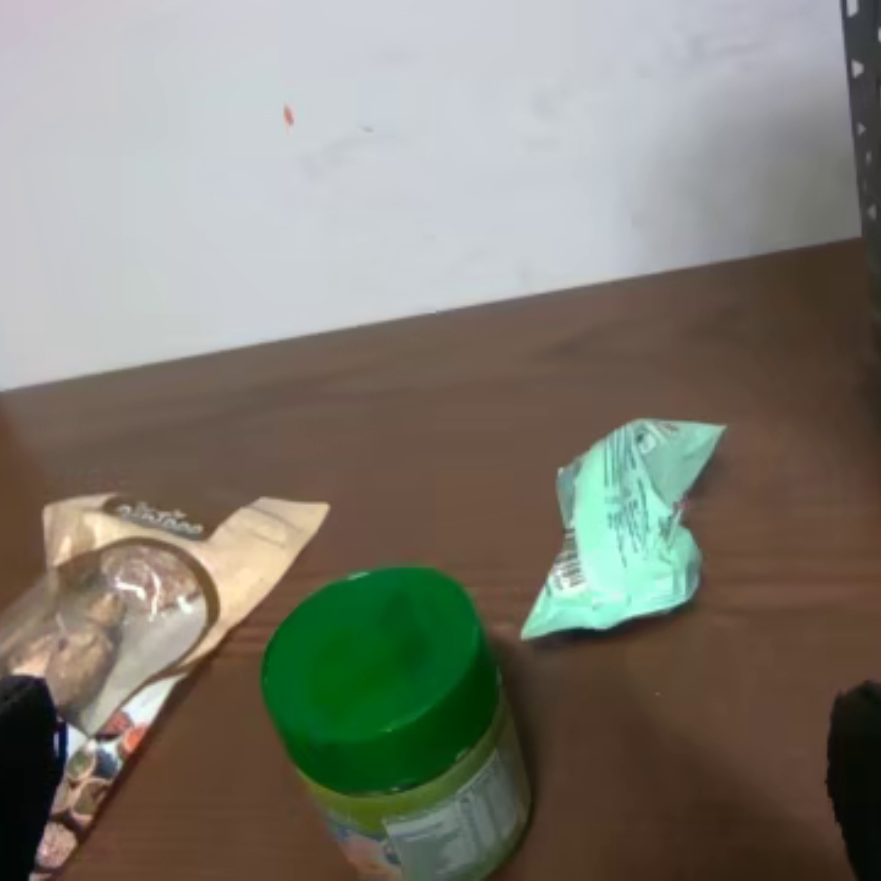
Query: With x increasing toward the image's left edge, which of the mint packet at (627, 561) or the green-lidded jar has the smaller x?
Result: The mint packet
Query: If you edit the photo so the mint packet at (627, 561) and the green-lidded jar trade places, would the mint packet at (627, 561) then be on the right or left of the green-lidded jar?
Result: Left
